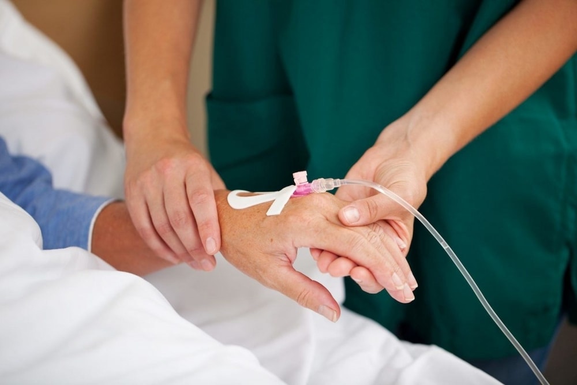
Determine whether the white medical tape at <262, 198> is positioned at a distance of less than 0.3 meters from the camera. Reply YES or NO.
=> NO
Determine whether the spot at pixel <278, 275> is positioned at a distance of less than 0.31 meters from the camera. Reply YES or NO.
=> NO
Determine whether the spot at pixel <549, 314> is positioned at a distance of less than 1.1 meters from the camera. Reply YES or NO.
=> YES
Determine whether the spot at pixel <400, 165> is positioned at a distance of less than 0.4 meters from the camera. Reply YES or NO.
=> NO
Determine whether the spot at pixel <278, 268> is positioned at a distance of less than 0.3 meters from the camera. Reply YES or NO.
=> NO
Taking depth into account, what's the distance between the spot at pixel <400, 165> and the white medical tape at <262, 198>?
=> 119 millimeters
